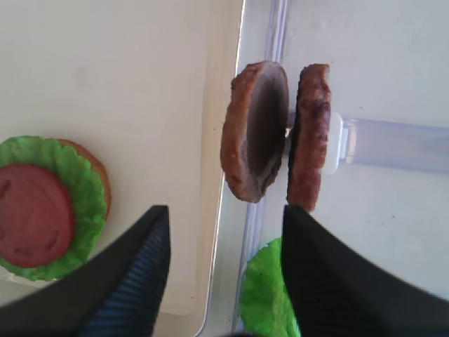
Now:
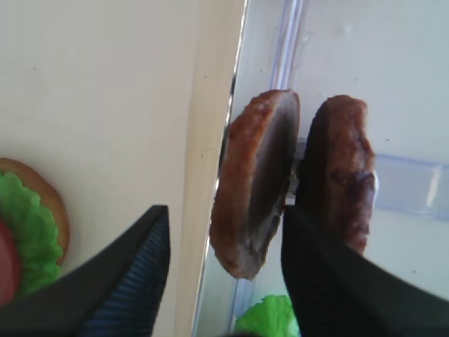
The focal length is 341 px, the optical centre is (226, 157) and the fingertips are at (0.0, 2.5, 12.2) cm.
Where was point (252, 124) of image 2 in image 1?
[246, 77]
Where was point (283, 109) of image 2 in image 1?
[271, 74]
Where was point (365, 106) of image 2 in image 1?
[327, 66]
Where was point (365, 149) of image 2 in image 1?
[324, 88]
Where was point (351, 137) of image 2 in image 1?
[314, 82]
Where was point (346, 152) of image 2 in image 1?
[310, 90]
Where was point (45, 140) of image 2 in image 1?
[93, 123]
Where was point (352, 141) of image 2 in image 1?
[315, 84]
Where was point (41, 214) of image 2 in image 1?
[91, 176]
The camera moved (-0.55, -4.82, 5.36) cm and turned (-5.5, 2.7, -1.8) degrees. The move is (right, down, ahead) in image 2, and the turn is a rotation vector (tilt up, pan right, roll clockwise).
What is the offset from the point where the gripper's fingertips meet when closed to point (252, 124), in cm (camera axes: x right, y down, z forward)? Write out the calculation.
Same point in image 1: (246, 77)
Lens distortion: small
With the camera's turn undone = (246, 77) rotated by (5.5, -2.7, 1.8) degrees = (233, 42)
Disparity in y = 42 - 124 = -82 px
Pixels from centre = 42 - 157 = -115 px
Depth = (focal length * move down - pixels from centre * move ahead) / disparity = (341 * (-4.82) - (-115) * 5.36) / (-82) = (-1643.62 - (-616.4)) / (-82) = -1027.22 / (-82) = 12.5 cm
Right of the camera = (x - centre x) * depth / focal length = (252 - 226) * 12.5 / 341 = 1.0 cm
Down from the camera = (y - centre y) * depth / focal length = (124 - 157) * 12.5 / 341 = -1.2 cm
From the fingertips = (right, down, depth) - fingertips = (1.0, -1.2, 12.5) - (0.0, 2.5, 12.2) = (1.0, -3.7, 0.3) cm
Between the fingers? no
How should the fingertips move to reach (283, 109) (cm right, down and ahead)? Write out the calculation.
Same point in image 1: (271, 74)
Lens distortion: small
With the camera's turn undone = (271, 74) rotated by (5.5, -2.7, 1.8) degrees = (259, 40)
Disparity in y = 40 - 109 = -69 px
Pixels from centre = 40 - 157 = -117 px
Depth = (focal length * move down - pixels from centre * move ahead) / disparity = (341 * (-4.82) - (-117) * 5.36) / (-69) = (-1643.62 - (-627.12)) / (-69) = -1016.5 / (-69) = 14.7 cm
Right of the camera = (x - centre x) * depth / focal length = (283 - 226) * 14.7 / 341 = 2.5 cm
Down from the camera = (y - centre y) * depth / focal length = (109 - 157) * 14.7 / 341 = -2.1 cm
From the fingertips = (right, down, depth) - fingertips = (2.5, -2.1, 14.7) - (0.0, 2.5, 12.2) = (2.5, -4.6, 2.5) cm
Between the fingers? no
